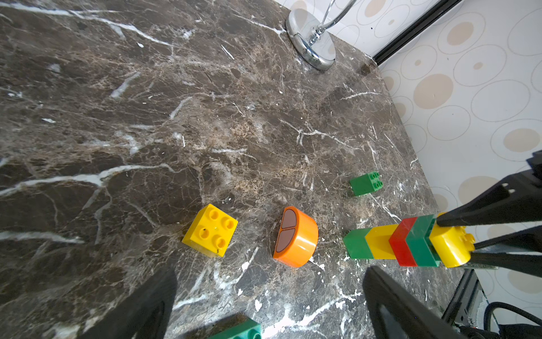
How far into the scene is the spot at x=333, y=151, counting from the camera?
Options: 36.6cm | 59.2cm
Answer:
36.6cm
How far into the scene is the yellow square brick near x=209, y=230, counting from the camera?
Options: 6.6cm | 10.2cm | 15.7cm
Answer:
15.7cm
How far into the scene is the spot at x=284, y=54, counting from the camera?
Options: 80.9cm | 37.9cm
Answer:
37.9cm
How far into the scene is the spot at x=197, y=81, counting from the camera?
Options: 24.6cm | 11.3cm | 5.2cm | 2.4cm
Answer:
24.6cm
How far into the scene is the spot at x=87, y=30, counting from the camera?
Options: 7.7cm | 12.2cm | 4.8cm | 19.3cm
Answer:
19.3cm
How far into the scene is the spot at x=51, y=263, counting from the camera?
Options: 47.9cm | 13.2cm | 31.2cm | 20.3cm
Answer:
13.2cm
